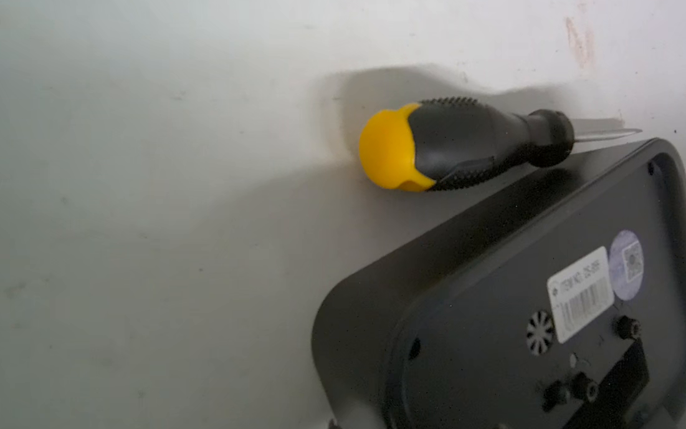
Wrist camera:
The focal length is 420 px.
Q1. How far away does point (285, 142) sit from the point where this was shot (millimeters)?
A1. The depth is 117 mm.

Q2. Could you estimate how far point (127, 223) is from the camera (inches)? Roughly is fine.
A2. Its depth is about 4 in.

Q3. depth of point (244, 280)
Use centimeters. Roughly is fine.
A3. Close to 11 cm.

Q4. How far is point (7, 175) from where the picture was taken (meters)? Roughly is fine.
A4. Approximately 0.09 m.

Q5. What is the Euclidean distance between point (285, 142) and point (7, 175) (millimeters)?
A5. I'd say 55 mm.

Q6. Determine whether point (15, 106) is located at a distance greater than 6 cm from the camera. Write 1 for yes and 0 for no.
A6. 1

